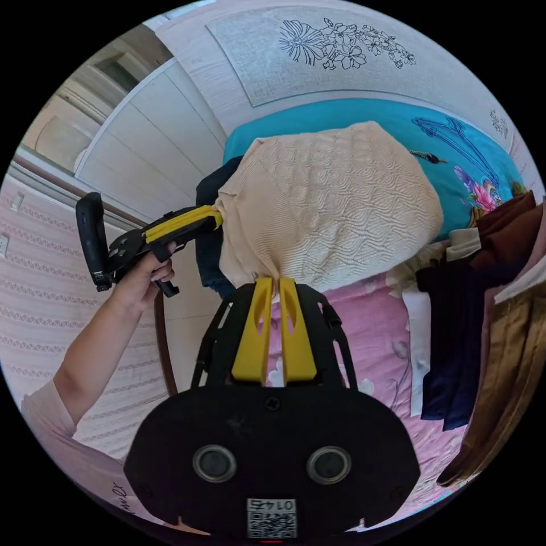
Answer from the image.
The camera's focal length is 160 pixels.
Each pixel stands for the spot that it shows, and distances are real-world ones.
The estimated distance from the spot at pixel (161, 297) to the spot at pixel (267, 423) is 1.431m.
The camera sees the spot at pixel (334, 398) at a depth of 0.044m.
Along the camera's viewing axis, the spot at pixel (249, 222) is 0.188m out.
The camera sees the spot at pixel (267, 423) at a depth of 0.038m.
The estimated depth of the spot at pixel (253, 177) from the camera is 0.198m.
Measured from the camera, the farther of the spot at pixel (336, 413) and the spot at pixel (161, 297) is the spot at pixel (161, 297).
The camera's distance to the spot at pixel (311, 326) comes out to 0.079m.
